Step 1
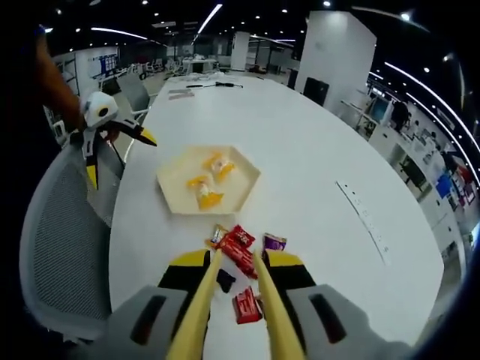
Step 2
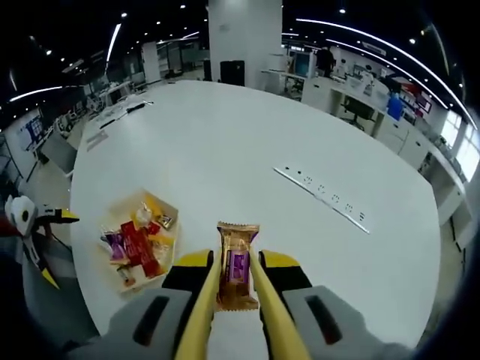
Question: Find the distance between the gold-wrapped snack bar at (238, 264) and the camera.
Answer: approx. 4.4 inches

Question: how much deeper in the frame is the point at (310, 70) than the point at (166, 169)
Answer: approx. 44.6 inches

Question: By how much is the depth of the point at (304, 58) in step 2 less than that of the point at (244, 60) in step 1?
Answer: 130.6 inches

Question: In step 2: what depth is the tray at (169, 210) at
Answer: approx. 11.2 inches

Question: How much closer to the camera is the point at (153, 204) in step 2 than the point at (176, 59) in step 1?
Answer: 168.7 inches

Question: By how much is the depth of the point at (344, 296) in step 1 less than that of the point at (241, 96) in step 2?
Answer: 25.7 inches

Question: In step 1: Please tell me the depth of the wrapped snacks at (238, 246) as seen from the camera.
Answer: approx. 9.6 inches

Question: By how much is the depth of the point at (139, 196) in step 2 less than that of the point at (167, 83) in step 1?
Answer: 30.5 inches

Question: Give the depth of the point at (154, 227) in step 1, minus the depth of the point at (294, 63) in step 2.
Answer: -57.5 inches

